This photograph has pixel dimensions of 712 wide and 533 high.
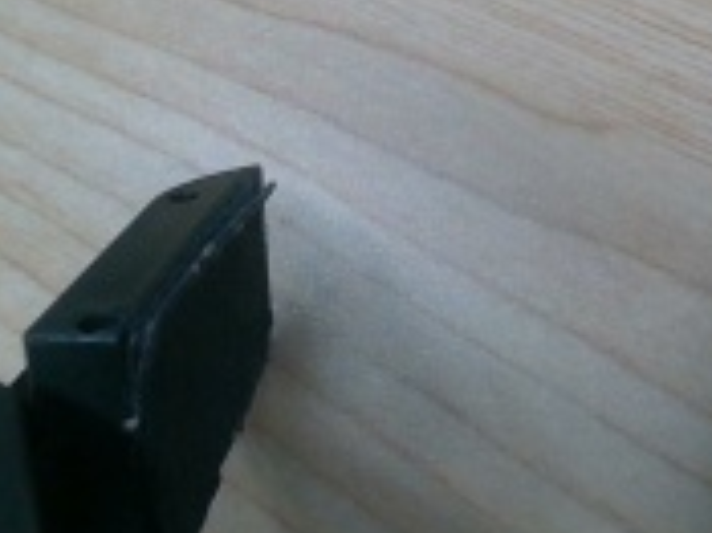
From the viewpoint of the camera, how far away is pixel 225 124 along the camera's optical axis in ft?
0.40

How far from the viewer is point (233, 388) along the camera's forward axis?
8.7cm

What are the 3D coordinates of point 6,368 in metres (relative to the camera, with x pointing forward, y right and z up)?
(0.111, -0.041, -0.012)

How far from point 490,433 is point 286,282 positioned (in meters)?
0.03

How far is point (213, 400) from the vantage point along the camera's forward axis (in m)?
0.08

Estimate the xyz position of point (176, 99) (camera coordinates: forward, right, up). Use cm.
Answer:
(12.5, -2.4, 2.3)

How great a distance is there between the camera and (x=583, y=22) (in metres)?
0.12

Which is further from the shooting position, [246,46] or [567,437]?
[246,46]

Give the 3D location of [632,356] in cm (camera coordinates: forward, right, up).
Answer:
(10.3, 3.3, -1.1)

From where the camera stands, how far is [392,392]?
104 millimetres

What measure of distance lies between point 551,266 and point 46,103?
0.07m

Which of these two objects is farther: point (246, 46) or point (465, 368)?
point (246, 46)

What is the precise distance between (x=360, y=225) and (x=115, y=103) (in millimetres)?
40

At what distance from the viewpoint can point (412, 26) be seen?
0.13 metres

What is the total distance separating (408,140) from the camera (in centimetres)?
11.8

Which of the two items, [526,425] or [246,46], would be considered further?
[246,46]

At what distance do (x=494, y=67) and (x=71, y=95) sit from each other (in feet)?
0.19

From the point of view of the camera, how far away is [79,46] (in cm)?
13.1

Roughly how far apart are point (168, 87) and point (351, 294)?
42 millimetres

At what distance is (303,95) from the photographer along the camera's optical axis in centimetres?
12.3
